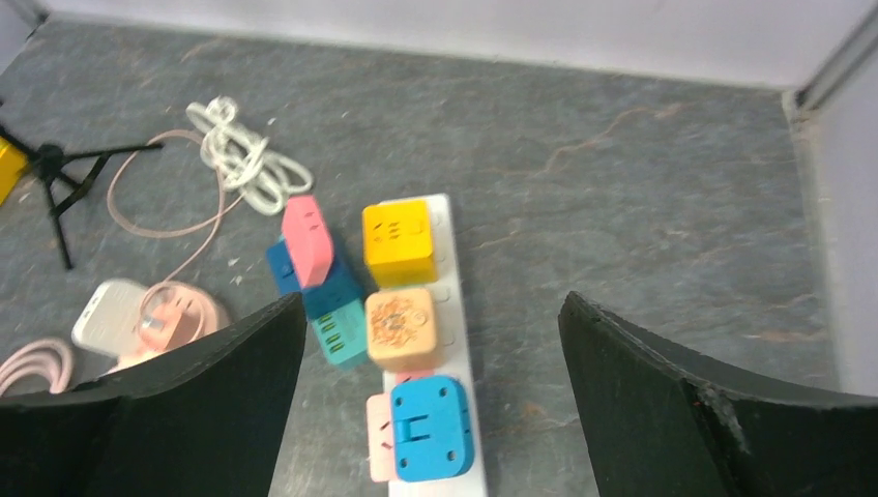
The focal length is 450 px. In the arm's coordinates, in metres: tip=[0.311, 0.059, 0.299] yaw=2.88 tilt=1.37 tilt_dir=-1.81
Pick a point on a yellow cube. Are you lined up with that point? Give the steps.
Yellow cube: pixel (398, 233)
Spot straight below the gripper: (455, 390)
Offset right in the picture ≈ -0.050 m
Offset up in the picture ≈ 0.140 m
Picture right, in the arm's axes = (cos(yaw), sin(yaw)) = (cos(2.88), sin(2.88)) = (-0.966, 0.259)
Picture up, in the arm's axes = (-sin(yaw), cos(yaw)) = (-0.259, -0.966)
Move = offset right × picture right + offset up × picture up = -0.050 × (-0.966, 0.259) + 0.140 × (-0.259, -0.966) = (0.012, -0.148) m
New position = tip + move = (0.311, 0.059) + (0.012, -0.148) = (0.323, -0.089) m
Length of the move = √(0.012² + (-0.148)²) = 0.148 m
Lined up (within 0.02 m)? 0.148 ≥ 0.02, so no
